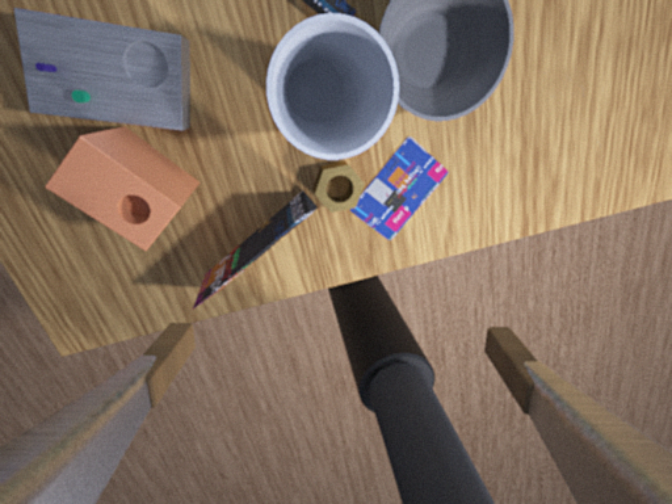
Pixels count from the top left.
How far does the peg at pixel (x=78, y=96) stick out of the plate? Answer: About 0.3 inches
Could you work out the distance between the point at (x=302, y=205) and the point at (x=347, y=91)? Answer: About 3.9 inches
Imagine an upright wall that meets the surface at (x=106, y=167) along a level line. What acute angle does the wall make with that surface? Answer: About 89 degrees
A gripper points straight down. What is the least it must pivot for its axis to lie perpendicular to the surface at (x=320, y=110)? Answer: About 0 degrees
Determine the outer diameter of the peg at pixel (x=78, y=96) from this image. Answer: About 0.3 inches
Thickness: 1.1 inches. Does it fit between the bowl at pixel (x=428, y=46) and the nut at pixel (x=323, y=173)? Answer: Yes
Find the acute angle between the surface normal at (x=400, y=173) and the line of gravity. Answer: About 0 degrees
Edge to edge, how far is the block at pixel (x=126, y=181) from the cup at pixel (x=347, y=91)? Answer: About 3.5 inches
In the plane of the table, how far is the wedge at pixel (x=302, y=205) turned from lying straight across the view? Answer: About 39 degrees
